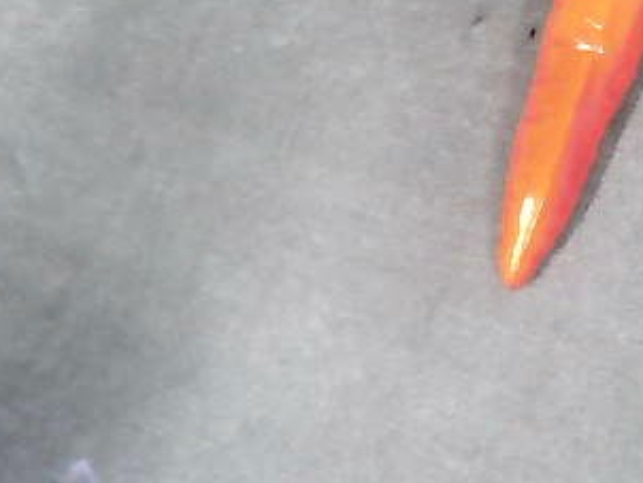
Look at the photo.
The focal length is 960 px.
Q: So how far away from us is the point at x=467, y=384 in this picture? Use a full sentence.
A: The z-distance from the camera to the point at x=467, y=384 is 349mm.
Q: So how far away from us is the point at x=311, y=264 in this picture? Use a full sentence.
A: The z-distance from the camera to the point at x=311, y=264 is 385mm.
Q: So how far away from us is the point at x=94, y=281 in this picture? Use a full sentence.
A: The z-distance from the camera to the point at x=94, y=281 is 412mm.
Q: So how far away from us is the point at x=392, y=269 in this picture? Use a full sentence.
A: The z-distance from the camera to the point at x=392, y=269 is 374mm.
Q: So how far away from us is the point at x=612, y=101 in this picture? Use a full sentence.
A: The z-distance from the camera to the point at x=612, y=101 is 350mm.
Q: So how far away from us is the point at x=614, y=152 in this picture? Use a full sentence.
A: The z-distance from the camera to the point at x=614, y=152 is 362mm.
